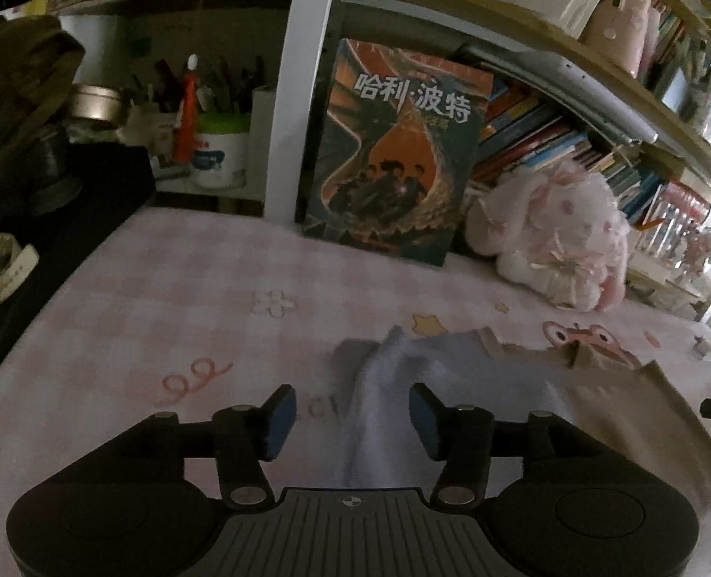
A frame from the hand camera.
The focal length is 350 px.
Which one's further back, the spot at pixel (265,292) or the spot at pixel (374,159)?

spot at pixel (374,159)

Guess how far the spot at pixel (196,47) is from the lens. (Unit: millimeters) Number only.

503

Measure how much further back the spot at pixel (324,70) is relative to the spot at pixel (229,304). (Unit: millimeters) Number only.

62

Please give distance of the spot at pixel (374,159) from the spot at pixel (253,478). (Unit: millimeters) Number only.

354

